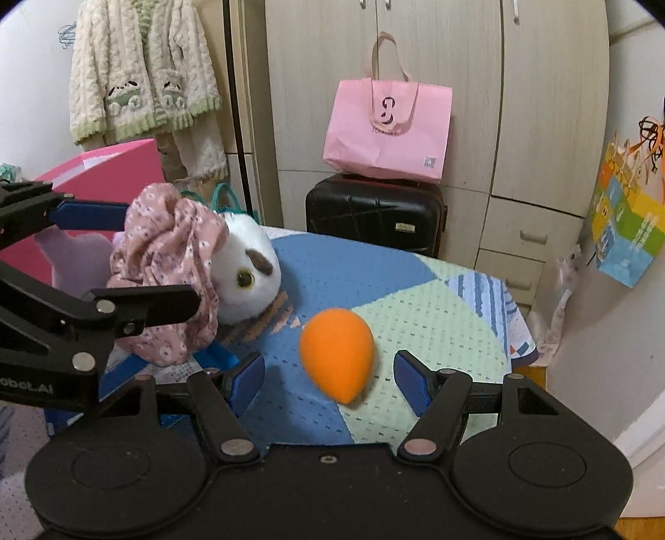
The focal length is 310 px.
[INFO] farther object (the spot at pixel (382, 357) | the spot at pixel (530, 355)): spot at pixel (530, 355)
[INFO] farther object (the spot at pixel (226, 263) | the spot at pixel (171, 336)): spot at pixel (226, 263)
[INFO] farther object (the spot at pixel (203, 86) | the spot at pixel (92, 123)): spot at pixel (203, 86)
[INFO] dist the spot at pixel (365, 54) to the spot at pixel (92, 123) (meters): 0.806
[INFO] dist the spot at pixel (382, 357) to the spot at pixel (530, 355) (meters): 0.247
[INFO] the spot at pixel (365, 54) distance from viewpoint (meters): 0.671
